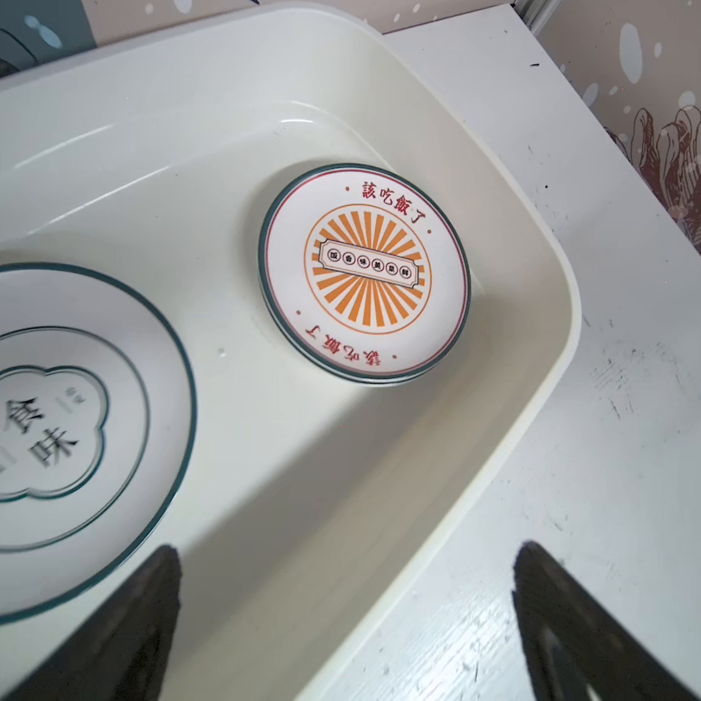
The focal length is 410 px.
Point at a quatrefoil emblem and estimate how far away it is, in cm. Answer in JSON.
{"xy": [0, 434], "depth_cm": 23.0}
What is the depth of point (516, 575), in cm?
9.5
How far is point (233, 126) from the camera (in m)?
0.343
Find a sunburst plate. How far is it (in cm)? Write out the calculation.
Pixel: (364, 271)
Edges: (277, 197), (449, 348)
Size in pixels = √((449 − 277)² + (348 − 197)²) = 229 px
True size ≈ 18.0 cm
Distance = focal length × true size / size in pixels = 410 × 18.0 / 229 = 32.2 cm
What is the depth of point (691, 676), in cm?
32.5
